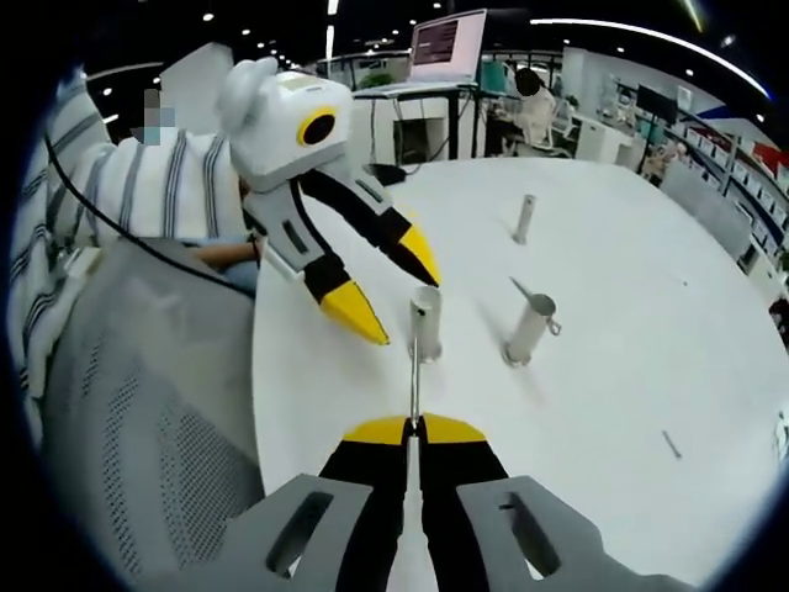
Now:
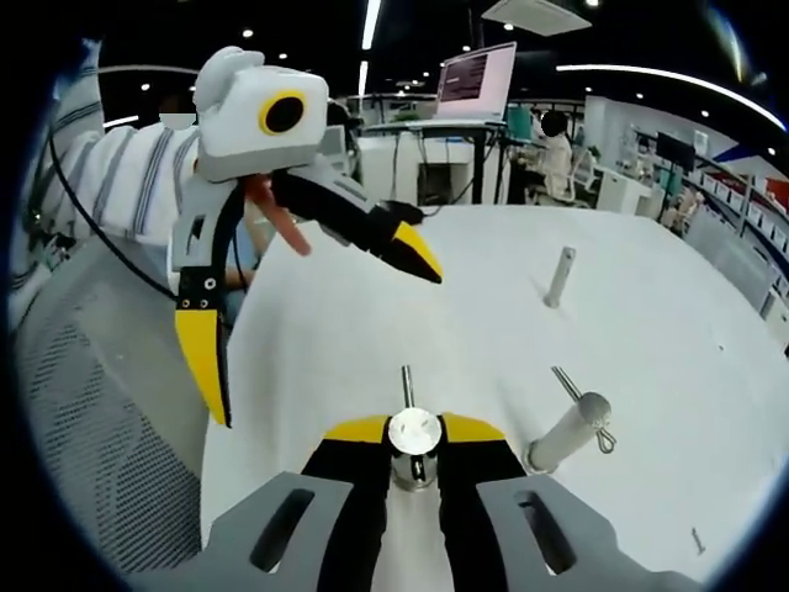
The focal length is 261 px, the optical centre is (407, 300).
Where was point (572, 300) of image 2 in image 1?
[538, 237]
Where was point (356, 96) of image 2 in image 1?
[324, 60]
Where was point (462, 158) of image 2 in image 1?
[437, 113]
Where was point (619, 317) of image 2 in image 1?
[581, 252]
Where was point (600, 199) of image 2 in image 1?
[580, 146]
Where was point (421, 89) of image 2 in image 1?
[390, 46]
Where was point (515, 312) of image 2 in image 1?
[489, 249]
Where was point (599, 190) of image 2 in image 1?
[578, 138]
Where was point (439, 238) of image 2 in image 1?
[421, 193]
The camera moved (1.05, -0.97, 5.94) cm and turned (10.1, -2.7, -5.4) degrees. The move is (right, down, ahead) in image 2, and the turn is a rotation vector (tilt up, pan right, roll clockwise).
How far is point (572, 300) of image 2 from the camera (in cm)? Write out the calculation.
Same point in image 1: (538, 237)
Lens distortion: too large to triangulate
Depth by eye: about 24.6 cm
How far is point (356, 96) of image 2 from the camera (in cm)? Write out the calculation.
Same point in image 1: (324, 60)
Lens distortion: too large to triangulate
Depth by eye: about 386.4 cm
